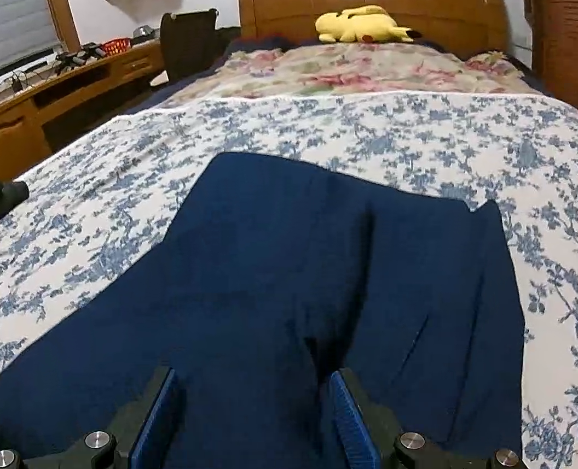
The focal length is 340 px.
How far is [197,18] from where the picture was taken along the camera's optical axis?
4.145 ft

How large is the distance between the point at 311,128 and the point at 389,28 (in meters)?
1.146

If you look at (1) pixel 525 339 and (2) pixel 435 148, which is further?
(2) pixel 435 148

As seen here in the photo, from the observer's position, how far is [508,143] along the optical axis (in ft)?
1.324

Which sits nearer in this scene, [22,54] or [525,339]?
[525,339]

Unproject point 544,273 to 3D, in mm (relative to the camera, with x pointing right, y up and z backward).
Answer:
(212, -22, -217)

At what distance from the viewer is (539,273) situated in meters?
0.218

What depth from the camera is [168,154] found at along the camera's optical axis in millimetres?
514

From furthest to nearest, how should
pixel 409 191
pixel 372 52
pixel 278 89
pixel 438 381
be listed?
pixel 372 52 > pixel 278 89 > pixel 409 191 > pixel 438 381

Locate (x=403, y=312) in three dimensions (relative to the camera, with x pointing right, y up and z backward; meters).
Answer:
(0.076, -0.049, -0.207)

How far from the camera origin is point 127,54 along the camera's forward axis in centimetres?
143.9

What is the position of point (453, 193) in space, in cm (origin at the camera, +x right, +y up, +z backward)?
(17.2, 4.8, -32.2)

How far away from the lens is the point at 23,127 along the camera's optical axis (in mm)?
1086

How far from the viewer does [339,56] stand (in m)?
1.224

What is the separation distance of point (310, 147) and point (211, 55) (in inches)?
51.42

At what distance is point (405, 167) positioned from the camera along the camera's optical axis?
1.242 ft

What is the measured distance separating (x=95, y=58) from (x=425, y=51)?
1598mm

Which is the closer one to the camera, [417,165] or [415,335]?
[415,335]

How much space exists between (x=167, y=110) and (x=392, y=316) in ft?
2.596

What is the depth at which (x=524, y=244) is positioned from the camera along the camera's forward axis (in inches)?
9.76

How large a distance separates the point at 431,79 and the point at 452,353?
0.914 m

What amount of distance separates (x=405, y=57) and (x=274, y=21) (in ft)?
2.705

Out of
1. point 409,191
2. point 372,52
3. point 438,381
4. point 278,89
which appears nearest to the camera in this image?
point 438,381
